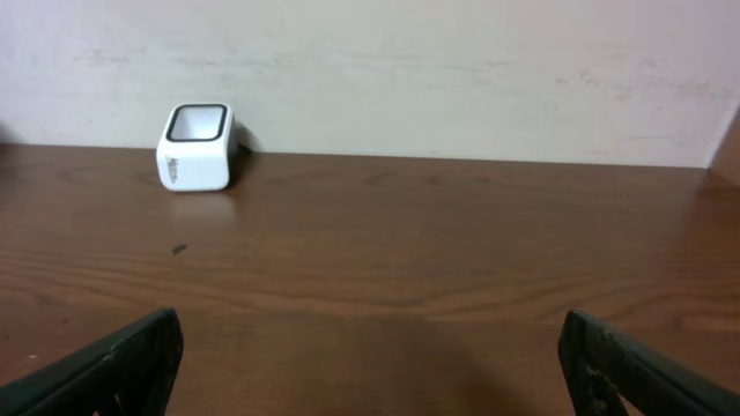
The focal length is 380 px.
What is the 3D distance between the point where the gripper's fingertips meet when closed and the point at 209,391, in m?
0.22

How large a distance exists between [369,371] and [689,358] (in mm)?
249

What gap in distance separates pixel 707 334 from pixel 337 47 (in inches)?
20.34

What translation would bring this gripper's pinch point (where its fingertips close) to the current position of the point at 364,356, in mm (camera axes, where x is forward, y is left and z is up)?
(189, 1, -79)

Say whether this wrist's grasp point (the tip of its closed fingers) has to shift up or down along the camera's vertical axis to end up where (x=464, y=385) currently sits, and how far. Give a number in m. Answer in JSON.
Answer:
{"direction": "down", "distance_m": 0.092}

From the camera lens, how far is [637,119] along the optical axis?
56.8 cm

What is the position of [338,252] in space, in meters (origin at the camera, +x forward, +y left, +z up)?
(0.392, 0.030, -0.048)

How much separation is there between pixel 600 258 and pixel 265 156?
479 millimetres

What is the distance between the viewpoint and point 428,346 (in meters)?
0.29

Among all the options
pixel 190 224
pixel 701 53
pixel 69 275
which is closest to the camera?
pixel 69 275

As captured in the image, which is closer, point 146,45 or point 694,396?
point 694,396

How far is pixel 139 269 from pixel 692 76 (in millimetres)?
753

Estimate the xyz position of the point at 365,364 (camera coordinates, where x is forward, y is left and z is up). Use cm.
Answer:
(27.8, 0.1, -11.7)

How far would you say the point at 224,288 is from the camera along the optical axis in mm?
342

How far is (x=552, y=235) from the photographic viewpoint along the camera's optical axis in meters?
0.43

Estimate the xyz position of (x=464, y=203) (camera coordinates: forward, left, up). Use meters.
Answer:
(0.484, -0.126, 0.003)

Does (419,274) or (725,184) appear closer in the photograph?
(419,274)

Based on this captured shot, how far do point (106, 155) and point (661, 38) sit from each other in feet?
2.74

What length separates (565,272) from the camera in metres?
0.37

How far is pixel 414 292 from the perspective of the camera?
343 mm

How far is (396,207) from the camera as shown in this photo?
47.4 cm

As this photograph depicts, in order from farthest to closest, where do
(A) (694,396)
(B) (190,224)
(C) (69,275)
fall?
(B) (190,224) → (C) (69,275) → (A) (694,396)

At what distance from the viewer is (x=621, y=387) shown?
0.237ft

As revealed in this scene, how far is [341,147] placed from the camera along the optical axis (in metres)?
0.61

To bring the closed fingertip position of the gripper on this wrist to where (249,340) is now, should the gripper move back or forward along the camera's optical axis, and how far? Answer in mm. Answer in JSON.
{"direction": "forward", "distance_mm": 199}

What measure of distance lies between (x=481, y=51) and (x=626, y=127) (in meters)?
0.26

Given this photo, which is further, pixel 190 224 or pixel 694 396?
pixel 190 224
